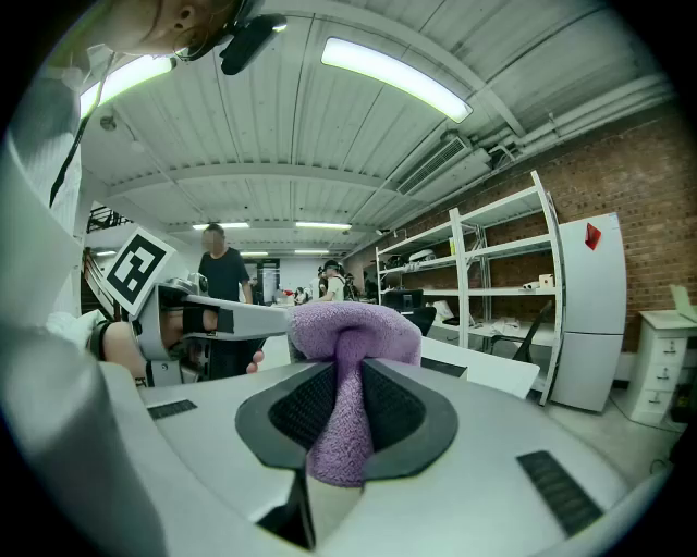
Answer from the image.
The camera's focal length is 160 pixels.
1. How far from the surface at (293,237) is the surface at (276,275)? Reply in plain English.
The surface at (276,275) and the surface at (293,237) are 1.49 meters apart.
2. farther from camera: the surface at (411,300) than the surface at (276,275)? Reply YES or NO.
NO
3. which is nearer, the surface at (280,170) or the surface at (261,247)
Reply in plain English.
When the surface at (280,170) and the surface at (261,247) are compared by distance to the camera, the closer is the surface at (280,170).
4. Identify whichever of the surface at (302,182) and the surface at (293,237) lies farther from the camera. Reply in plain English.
Checking the surface at (302,182) against the surface at (293,237), the farther from the camera turns out to be the surface at (293,237).
